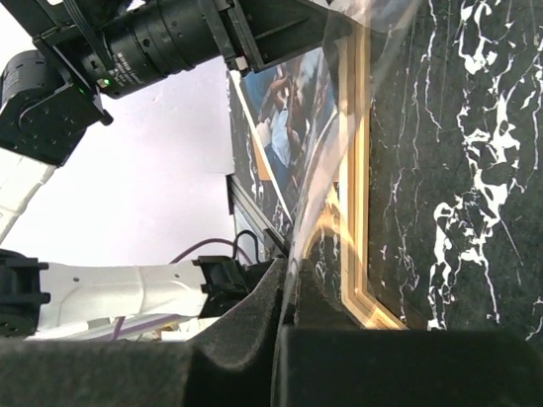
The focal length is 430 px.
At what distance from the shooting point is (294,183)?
0.56 metres

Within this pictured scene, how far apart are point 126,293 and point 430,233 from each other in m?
0.38

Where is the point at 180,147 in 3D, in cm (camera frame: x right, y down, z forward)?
(-17.0, -10.6, 84.1)

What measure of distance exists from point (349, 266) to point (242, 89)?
364mm

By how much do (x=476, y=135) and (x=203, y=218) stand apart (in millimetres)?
728

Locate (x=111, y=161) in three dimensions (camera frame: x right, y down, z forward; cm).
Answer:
(-28.8, -7.6, 81.0)

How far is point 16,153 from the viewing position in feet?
1.19

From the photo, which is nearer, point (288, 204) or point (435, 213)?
point (435, 213)

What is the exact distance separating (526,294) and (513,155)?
0.283 feet

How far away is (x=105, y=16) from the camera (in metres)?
0.33

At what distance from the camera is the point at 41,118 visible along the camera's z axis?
0.35m

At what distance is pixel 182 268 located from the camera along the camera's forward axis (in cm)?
59.5

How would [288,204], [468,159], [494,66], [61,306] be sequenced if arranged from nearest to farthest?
[494,66]
[468,159]
[61,306]
[288,204]

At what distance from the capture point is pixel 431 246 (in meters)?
0.33

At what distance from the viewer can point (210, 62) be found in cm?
78.0

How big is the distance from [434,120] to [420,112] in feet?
0.05

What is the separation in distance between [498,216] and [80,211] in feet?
2.49

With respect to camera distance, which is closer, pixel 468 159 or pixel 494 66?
pixel 494 66

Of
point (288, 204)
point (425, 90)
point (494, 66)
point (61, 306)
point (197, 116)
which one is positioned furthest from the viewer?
point (197, 116)

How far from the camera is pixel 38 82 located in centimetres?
34.0

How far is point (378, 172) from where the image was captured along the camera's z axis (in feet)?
1.24

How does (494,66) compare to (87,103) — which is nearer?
(494,66)

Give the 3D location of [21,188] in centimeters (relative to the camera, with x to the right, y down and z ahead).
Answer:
(-21.2, -1.3, 38.6)
